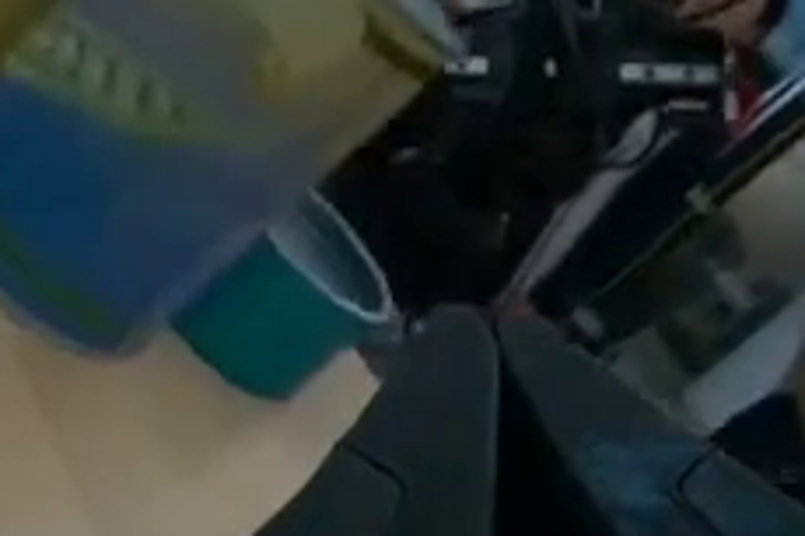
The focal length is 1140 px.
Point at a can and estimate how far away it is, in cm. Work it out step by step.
Pixel: (229, 54)
Edge pixels: (66, 0), (279, 213)
Span in the image = √((279 − 66)² + (213 − 0)²) = 301 px
True span ≈ 5.8 cm
Distance from the camera = focal length × true span / span in the image = 1140 × 5.8 / 301 = 22.0 cm
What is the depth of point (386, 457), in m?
0.07
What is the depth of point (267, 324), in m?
0.28
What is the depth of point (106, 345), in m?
0.24
